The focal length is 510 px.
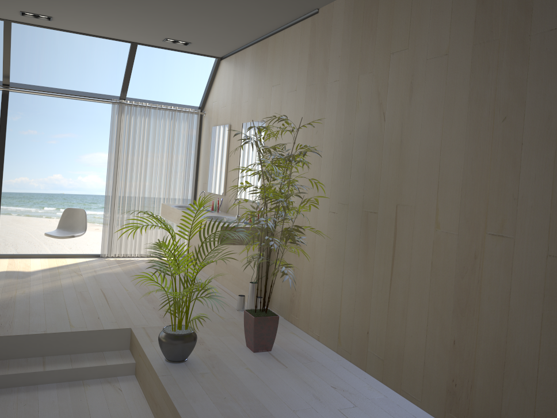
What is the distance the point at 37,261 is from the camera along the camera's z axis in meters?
6.31

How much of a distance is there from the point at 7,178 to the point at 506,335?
15.9 m

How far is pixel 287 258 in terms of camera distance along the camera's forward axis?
15.3ft

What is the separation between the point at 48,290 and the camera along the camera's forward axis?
5.01m

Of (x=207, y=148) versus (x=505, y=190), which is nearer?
(x=505, y=190)

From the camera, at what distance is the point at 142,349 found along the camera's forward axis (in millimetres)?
3664

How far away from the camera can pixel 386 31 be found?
11.3 feet

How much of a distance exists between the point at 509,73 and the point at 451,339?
57.2 inches

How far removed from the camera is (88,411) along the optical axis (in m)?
3.27

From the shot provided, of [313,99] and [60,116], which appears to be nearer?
[313,99]

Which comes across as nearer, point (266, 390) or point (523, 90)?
point (523, 90)

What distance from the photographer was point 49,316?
4.22m

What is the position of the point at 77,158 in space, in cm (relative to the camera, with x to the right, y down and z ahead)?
(-634, -160, 1606)

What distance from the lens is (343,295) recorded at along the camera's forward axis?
3842 mm

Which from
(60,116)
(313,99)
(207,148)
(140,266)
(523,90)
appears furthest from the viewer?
(60,116)

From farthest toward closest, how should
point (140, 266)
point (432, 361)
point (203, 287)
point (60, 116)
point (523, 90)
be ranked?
point (60, 116) → point (140, 266) → point (203, 287) → point (432, 361) → point (523, 90)

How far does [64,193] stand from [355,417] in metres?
15.0

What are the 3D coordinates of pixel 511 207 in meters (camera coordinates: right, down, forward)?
(1.15, -0.01, 2.53)

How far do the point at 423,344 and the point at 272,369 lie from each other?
102 centimetres

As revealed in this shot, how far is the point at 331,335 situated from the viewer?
397 cm

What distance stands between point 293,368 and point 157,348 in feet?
3.23

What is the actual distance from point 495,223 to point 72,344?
3103 mm

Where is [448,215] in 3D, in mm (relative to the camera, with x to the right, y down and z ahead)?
(968, 33, 2904)
